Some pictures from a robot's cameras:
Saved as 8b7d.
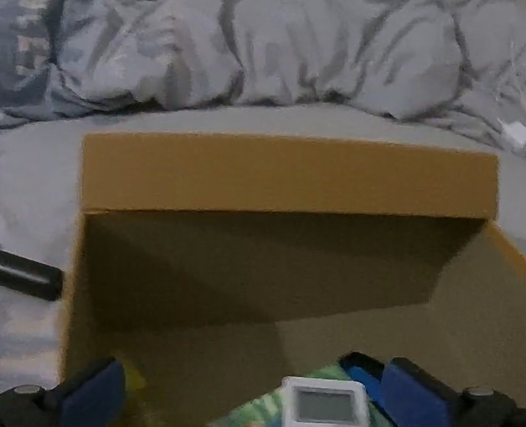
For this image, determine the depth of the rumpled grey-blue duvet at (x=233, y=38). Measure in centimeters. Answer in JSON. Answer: {"result_cm": 84.5}
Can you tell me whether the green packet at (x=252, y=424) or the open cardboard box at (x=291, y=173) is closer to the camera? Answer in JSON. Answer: {"result": "green packet"}
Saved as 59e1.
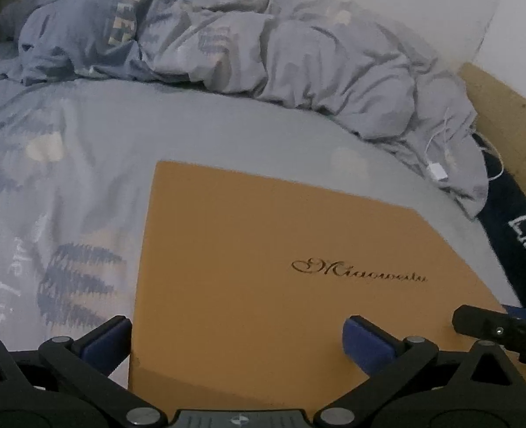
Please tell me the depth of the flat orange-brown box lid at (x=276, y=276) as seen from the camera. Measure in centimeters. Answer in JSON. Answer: {"result_cm": 17.6}
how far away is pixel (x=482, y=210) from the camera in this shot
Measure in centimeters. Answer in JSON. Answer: {"result_cm": 77.7}
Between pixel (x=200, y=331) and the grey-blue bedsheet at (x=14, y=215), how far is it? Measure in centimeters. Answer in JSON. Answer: {"result_cm": 32.1}
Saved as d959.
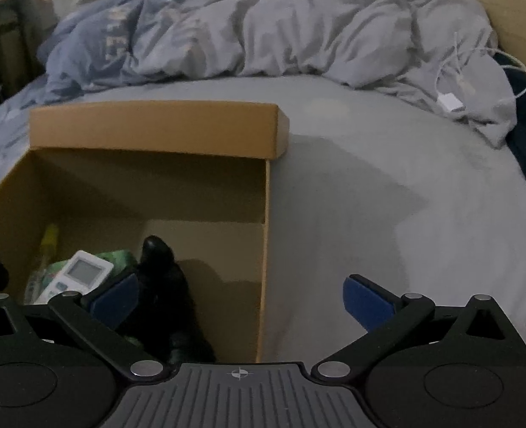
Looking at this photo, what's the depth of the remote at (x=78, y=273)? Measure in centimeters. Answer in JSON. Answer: {"result_cm": 23.5}
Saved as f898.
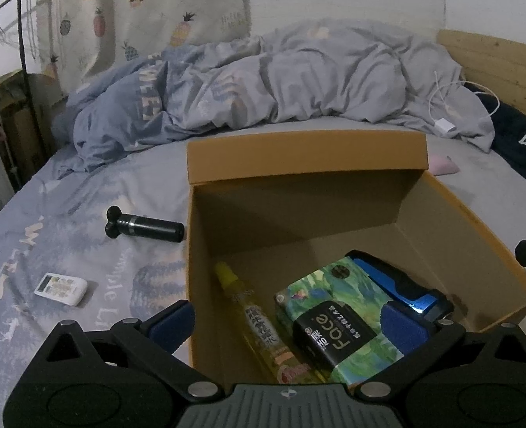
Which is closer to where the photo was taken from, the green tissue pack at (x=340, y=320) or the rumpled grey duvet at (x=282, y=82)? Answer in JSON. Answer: {"result": "green tissue pack"}
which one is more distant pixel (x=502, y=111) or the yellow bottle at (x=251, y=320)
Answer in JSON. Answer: {"result": "pixel (x=502, y=111)"}
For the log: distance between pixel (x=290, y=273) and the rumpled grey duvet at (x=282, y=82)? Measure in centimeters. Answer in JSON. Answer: {"result_cm": 69.7}
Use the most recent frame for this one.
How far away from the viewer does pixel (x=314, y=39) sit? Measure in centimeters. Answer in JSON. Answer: {"result_cm": 91.3}
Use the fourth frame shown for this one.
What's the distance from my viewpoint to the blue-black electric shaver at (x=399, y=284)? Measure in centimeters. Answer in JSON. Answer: {"result_cm": 26.8}
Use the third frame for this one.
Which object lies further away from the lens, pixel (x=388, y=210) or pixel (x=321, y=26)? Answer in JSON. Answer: {"result": "pixel (x=321, y=26)"}
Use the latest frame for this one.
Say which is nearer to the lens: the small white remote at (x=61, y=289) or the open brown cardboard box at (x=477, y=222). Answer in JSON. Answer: {"result": "open brown cardboard box"}
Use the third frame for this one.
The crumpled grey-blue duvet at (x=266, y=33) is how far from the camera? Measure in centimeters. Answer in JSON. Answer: {"result_cm": 74.1}
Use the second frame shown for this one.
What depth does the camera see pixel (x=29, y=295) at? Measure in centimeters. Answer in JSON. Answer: {"result_cm": 24.5}
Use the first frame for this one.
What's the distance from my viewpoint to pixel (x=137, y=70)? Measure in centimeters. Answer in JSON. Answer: {"result_cm": 72.6}
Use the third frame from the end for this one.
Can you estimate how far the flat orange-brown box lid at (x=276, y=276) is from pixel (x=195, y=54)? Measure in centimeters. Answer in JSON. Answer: {"result_cm": 64.6}
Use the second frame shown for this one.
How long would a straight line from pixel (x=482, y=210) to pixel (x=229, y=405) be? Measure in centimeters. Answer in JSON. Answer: {"result_cm": 93.0}
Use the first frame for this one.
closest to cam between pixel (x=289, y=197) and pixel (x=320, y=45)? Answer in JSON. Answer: {"result": "pixel (x=289, y=197)"}
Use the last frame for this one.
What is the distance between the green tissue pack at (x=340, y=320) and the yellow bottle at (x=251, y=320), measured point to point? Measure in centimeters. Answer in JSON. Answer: {"result_cm": 8.5}
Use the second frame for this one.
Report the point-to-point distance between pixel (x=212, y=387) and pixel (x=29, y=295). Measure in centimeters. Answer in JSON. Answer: {"result_cm": 24.5}
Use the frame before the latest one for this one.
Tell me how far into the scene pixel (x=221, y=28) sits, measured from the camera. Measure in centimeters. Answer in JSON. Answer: {"result_cm": 72.5}
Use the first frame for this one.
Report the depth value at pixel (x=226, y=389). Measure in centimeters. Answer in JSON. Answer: {"result_cm": 30.9}
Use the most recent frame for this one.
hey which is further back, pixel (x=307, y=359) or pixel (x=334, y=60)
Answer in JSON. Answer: {"result": "pixel (x=334, y=60)"}
